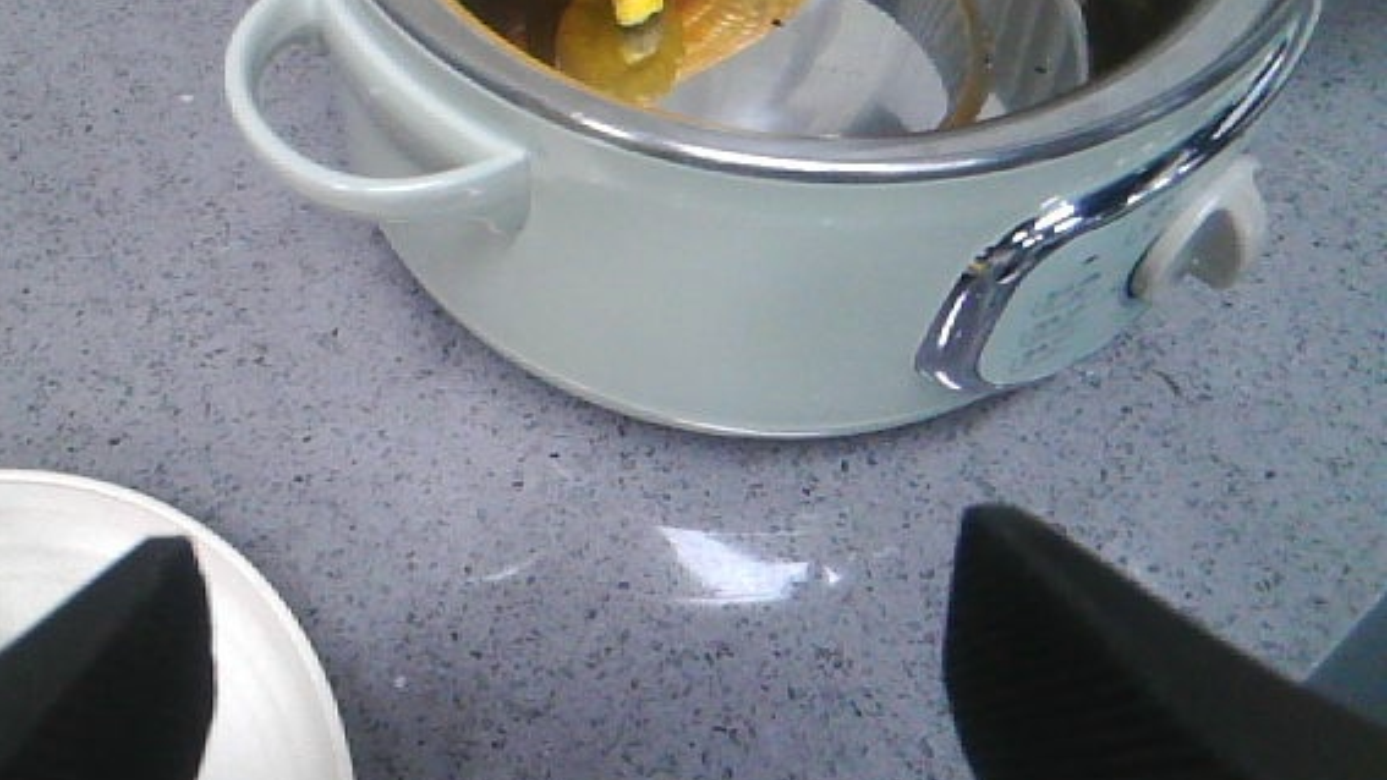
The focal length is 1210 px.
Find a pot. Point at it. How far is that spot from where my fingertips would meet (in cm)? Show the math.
Where the fingertips would meet: at (583, 597), depth ~ 12.0 cm
Pot: at (906, 201), depth ~ 23.1 cm
Ahead = object depth - fingertip depth = 23.1 - 12.0 = 11.1 cm
Right of the fingertips ~ 6.1 cm
Down from the fingertips ~ -4.8 cm
Distance = sqrt(ahead**2 + right**2 + down**2) = sqrt(11.1**2 + 6.1**2 + (-4.8)**2) = 13.5 cm
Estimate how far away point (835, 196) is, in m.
0.23
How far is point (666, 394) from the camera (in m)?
0.30
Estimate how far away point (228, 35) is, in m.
0.42
